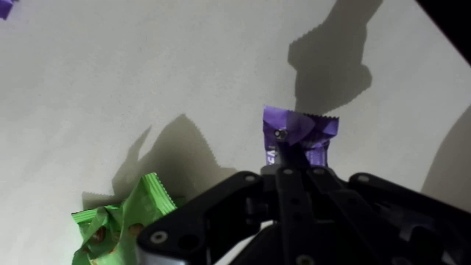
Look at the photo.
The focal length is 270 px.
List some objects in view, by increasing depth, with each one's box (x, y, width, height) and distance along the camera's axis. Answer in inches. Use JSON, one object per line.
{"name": "purple candy wrapper", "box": [263, 106, 76, 60], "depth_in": 6.6}
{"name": "green snack packet", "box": [72, 173, 104, 92], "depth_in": 7.8}

